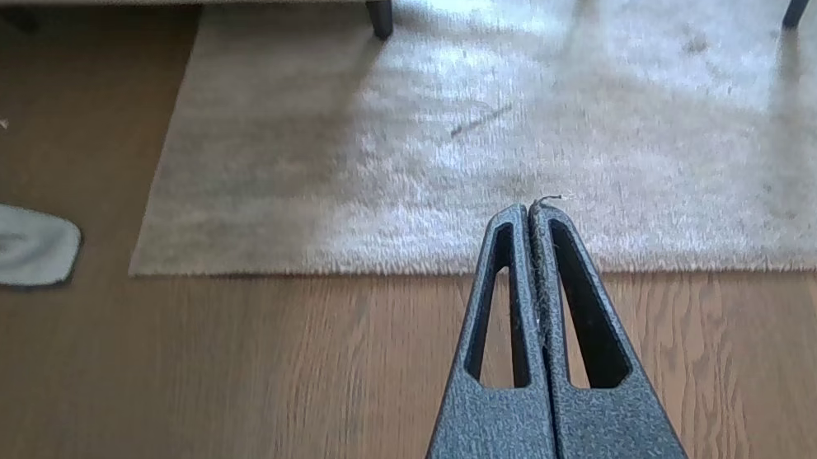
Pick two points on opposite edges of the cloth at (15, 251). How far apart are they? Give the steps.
Physical size ≈ 11.2 cm
Endpoints: (12, 285), (20, 208)
Size in the image = √((20 - 12)² + (285 - 208)²) = 77 px
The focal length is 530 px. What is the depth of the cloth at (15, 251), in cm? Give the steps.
Distance = focal length · physical size / size in the image = 530 · 11.2 / 77 = 77.1 cm
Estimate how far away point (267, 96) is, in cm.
88.1
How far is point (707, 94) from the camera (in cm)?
87.5
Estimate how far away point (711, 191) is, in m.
0.802
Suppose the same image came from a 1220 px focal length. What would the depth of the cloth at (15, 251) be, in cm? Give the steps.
Distance = focal length · physical size / size in the image = 1220 · 11.2 / 77 = 177.5 cm
